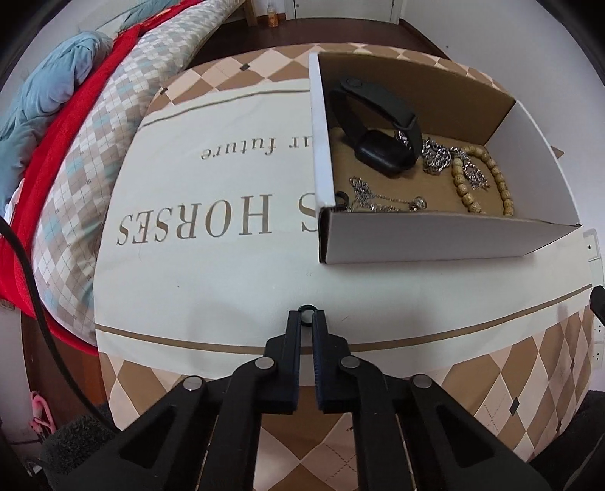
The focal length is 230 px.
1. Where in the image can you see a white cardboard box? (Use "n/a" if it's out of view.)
(435, 238)
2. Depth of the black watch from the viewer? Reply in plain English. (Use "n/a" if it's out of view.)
I'd estimate 5.8 in.
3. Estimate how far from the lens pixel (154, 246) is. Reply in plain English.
It's 6.0 in away.
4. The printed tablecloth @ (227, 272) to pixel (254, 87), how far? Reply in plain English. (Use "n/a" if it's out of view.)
About 7.7 in.
